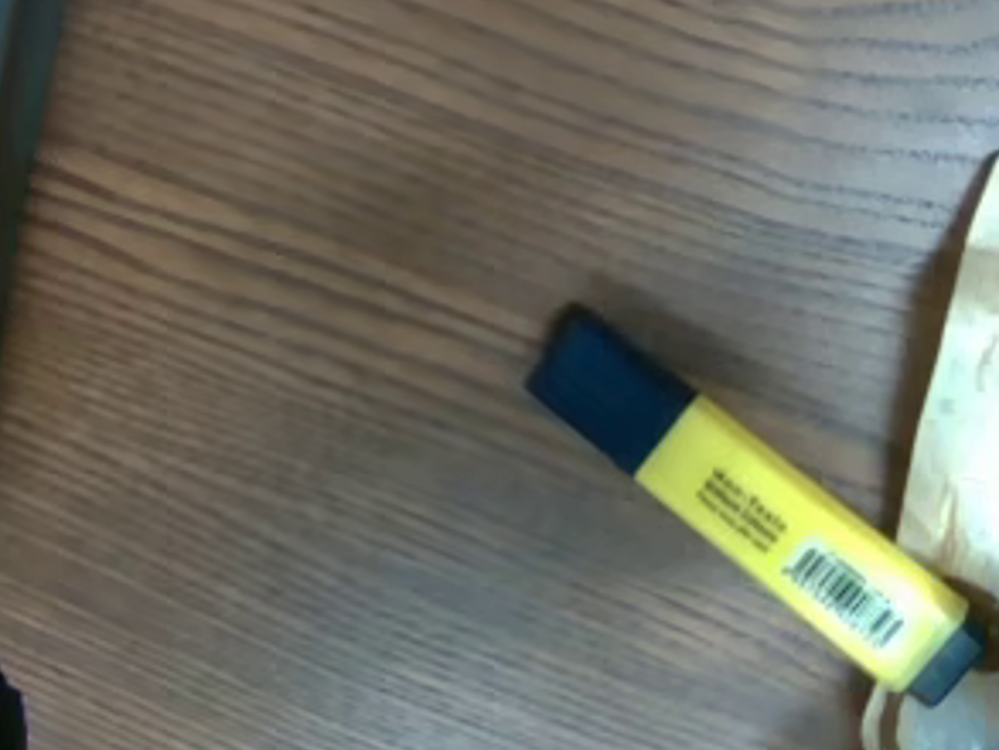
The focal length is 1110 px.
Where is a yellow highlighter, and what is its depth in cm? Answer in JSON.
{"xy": [864, 594], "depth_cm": 24.3}
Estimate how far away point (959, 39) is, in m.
0.252
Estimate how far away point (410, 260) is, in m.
0.269
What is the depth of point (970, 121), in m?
0.254
